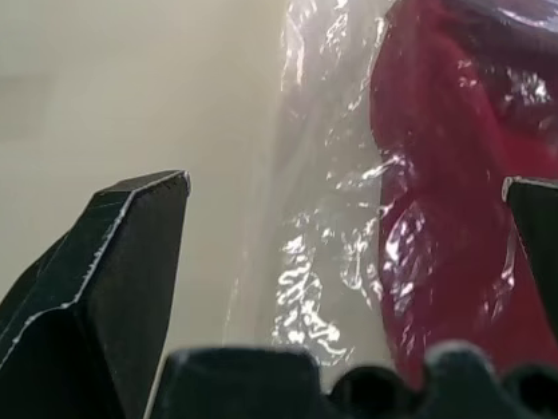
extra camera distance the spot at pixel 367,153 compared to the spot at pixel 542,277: 14.3cm
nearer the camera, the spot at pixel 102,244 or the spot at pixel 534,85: the spot at pixel 102,244
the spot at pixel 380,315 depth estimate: 19.5cm
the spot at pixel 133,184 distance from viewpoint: 8.4cm
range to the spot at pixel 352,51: 26.0cm
